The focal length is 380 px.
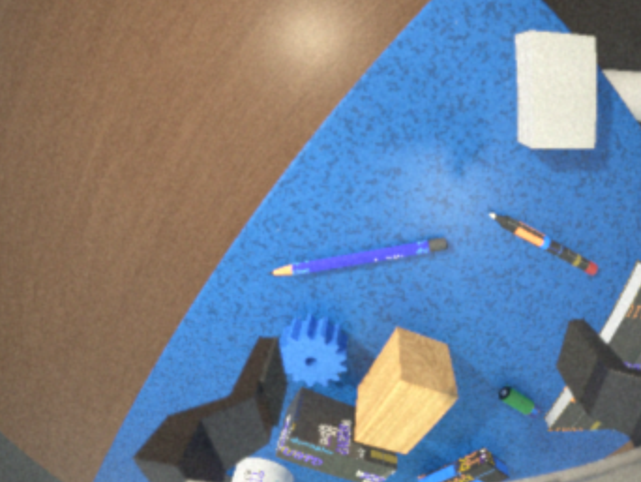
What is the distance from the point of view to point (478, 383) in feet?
0.923

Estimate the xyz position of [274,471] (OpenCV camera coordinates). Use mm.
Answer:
(-57, 251, 358)

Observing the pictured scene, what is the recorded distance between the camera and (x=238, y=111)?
1.062 metres

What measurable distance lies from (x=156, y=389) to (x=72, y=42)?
1317 mm

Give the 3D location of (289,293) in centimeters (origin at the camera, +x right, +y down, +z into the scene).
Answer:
(-2.2, 3.7, 26.7)

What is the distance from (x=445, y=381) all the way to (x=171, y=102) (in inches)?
45.08

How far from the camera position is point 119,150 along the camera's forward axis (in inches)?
46.07

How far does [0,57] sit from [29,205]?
0.668 m

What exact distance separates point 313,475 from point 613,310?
1.154 feet

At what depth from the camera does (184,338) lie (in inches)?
11.93

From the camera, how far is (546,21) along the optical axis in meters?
0.165

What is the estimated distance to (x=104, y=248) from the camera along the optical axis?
1.353m

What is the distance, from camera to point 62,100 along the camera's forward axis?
111.8 centimetres

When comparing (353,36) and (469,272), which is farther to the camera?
(353,36)

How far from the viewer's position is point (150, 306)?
1.434 meters

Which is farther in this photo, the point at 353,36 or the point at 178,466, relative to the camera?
the point at 353,36
